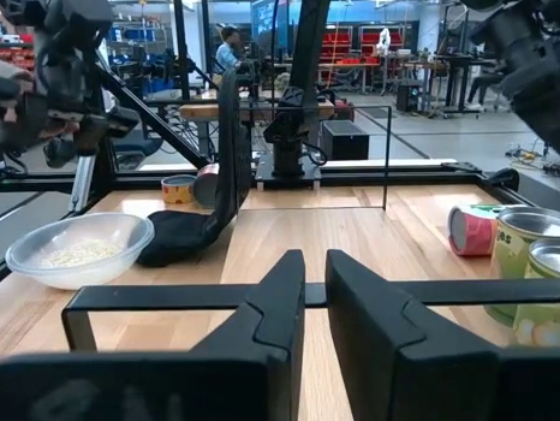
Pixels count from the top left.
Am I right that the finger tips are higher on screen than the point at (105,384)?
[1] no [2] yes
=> [2] yes
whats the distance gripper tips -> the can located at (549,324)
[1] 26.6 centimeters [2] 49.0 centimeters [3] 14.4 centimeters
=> [1] 26.6 centimeters
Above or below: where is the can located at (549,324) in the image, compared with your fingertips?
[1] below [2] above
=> [1] below
